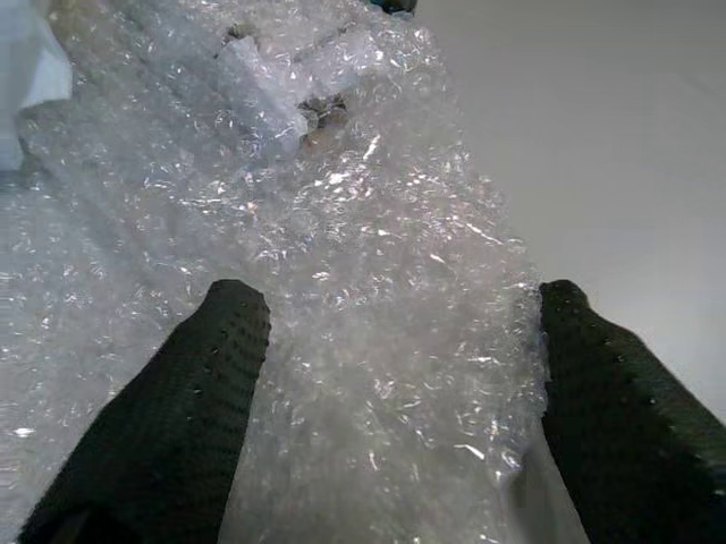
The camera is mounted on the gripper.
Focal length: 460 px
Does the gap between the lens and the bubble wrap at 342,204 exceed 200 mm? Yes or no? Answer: no
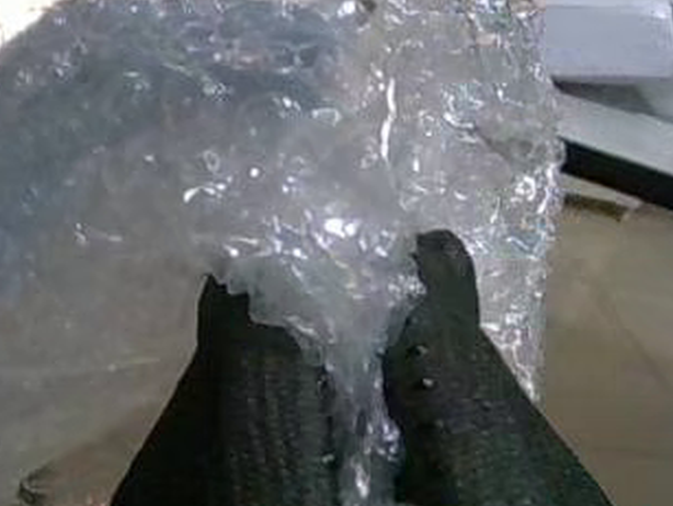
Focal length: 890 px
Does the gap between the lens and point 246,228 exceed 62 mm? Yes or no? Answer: yes
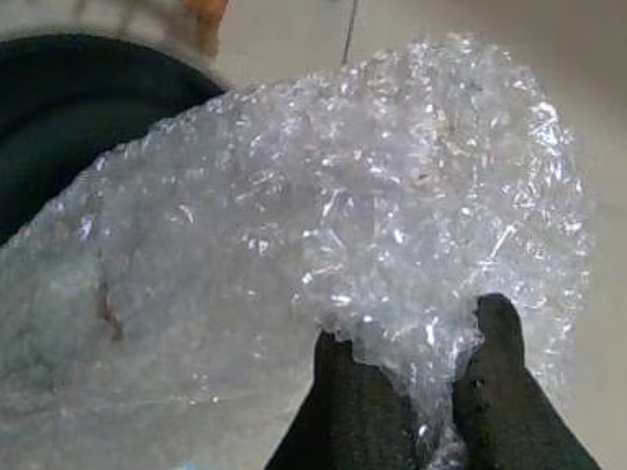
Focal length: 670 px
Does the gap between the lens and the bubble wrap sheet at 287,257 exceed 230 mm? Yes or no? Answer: no
